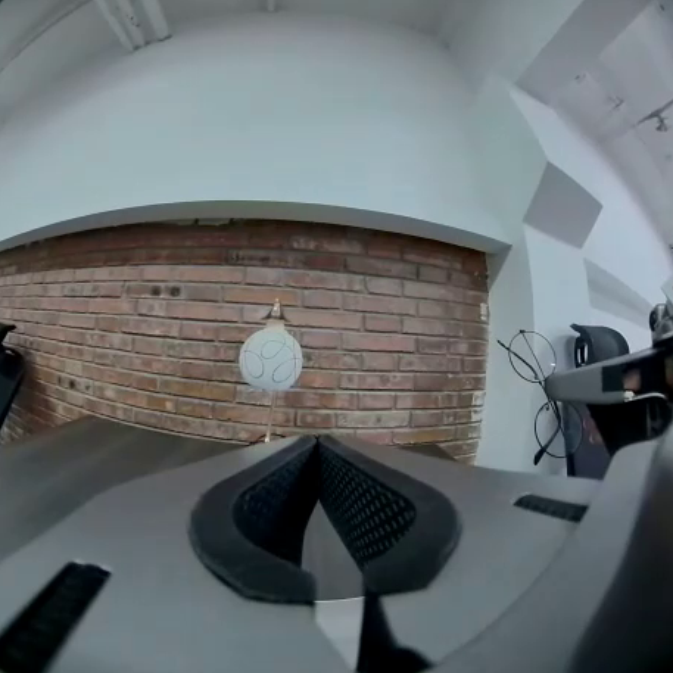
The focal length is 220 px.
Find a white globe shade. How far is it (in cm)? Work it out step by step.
Location: (270, 357)
Edge pixels: (249, 338), (294, 383)
Span in the image = sqrt((294 - 249)^2 + (383 - 338)^2) = 64 px
Physical span: about 12.5 cm
Depth = focal length * physical span / span in the image = 220 * 12.5 / 64 = 43.0 cm
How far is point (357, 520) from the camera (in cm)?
7.4
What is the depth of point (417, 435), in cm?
65.3
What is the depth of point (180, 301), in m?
0.623
